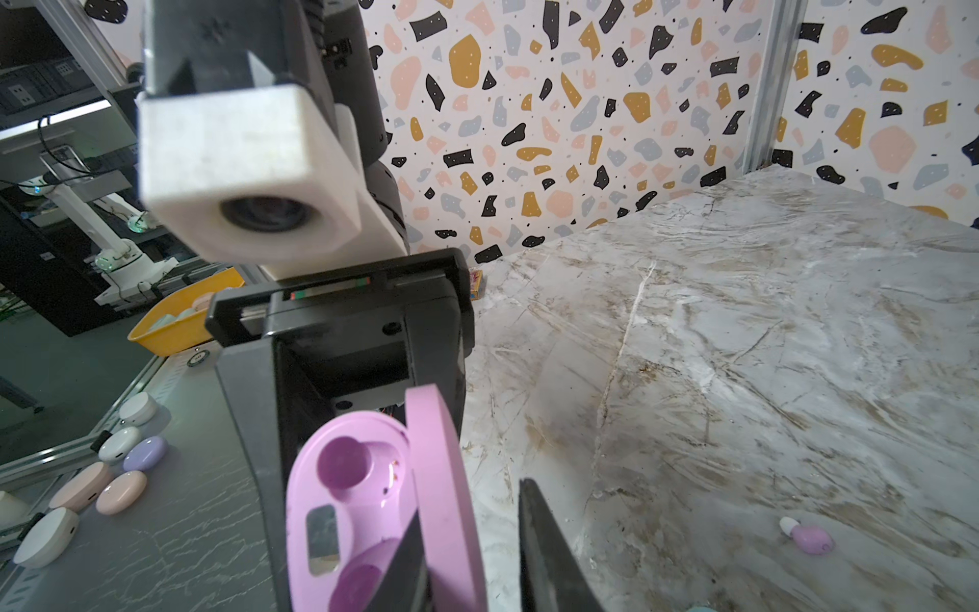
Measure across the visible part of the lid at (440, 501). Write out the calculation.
Real size ≈ 1.1 cm
Edges: (417, 505), (471, 496)
Size in pixels = sqrt((471 - 417)^2 + (505 - 496)^2) = 55 px
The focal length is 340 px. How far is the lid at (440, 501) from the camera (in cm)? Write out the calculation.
Distance = focal length * real size / size in pixels = 340 * 1.1 / 55 = 6.8 cm
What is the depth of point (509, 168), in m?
0.652
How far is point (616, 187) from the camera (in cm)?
70.7
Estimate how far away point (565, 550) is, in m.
0.069
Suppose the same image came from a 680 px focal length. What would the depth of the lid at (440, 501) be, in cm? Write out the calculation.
Distance = focal length * real size / size in pixels = 680 * 1.1 / 55 = 13.6 cm
